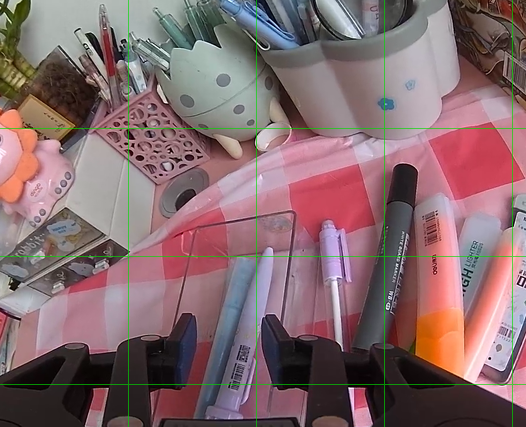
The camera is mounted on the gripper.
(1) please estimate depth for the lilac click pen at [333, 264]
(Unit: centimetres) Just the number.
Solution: 20.1
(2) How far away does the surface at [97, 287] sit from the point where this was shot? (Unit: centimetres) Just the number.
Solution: 27.1
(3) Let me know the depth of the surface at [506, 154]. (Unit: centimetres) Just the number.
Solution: 19.1
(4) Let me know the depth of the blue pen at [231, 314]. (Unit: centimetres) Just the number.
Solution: 20.8
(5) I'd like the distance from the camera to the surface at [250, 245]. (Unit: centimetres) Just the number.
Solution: 24.5
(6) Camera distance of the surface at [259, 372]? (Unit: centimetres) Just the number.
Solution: 19.3
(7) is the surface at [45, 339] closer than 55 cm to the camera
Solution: yes
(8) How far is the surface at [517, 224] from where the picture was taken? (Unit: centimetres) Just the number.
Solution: 16.2
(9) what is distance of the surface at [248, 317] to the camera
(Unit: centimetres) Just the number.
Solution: 20.4
